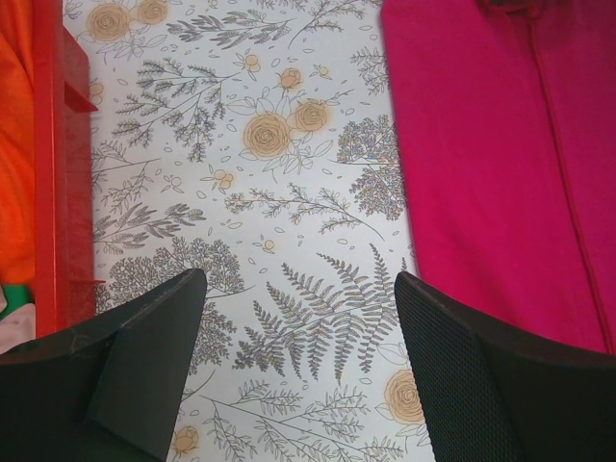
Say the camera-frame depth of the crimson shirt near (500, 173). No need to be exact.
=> 12 inches
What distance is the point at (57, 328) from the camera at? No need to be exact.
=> 9 inches
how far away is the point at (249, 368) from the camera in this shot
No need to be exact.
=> 11 inches
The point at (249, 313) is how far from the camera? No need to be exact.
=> 12 inches
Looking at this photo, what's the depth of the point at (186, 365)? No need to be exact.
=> 5 inches
